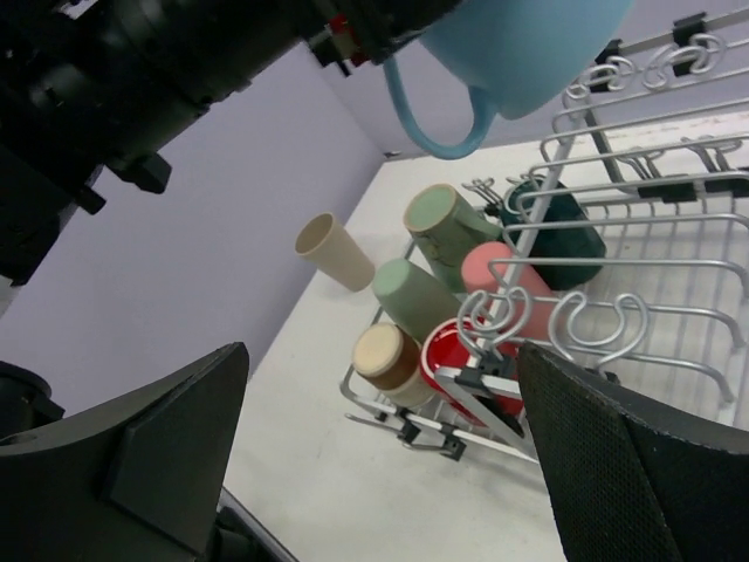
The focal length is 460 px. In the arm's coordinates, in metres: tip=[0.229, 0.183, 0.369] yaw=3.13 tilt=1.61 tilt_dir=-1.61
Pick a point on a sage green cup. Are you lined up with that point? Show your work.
Sage green cup: pixel (442, 223)
Spot straight below the gripper: (645, 559)
Error right in the image ≈ -0.066 m
Error up in the image ≈ 0.314 m
Image right, in the arm's axes = (cos(yaw), sin(yaw)) = (cos(3.13), sin(3.13)) = (-1.000, 0.012)
Image up, in the arm's axes = (-sin(yaw), cos(yaw)) = (-0.012, -1.000)
Move = error right × image right + error up × image up = -0.066 × (-1.000, 0.012) + 0.314 × (-0.012, -1.000) = (0.062, -0.315) m
Goal = tip + move = (0.229, 0.183) + (0.062, -0.315) = (0.291, -0.132) m
Length of the move = √(0.062² + (-0.315)²) = 0.321 m
Lined up (within 0.02 m)? 0.321 ≥ 0.02, so no
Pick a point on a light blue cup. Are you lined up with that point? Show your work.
Light blue cup: pixel (516, 52)
Spot straight below the gripper: (645, 559)
Error right in the image ≈ 0.075 m (measured in the arm's xy plane; from this camera angle, the point appears left of the landing spot)
Error up in the image ≈ 0.103 m
Image right, in the arm's axes = (cos(yaw), sin(yaw)) = (cos(3.13), sin(3.13)) = (-1.000, 0.012)
Image up, in the arm's axes = (-sin(yaw), cos(yaw)) = (-0.012, -1.000)
Move = error right × image right + error up × image up = 0.075 × (-1.000, 0.012) + 0.103 × (-0.012, -1.000) = (-0.076, -0.102) m
Goal = tip + move = (0.229, 0.183) + (-0.076, -0.102) = (0.153, 0.081) m
Length of the move = √((-0.076)² + (-0.102)²) = 0.127 m
Lined up (within 0.02 m)? 0.127 ≥ 0.02, so no
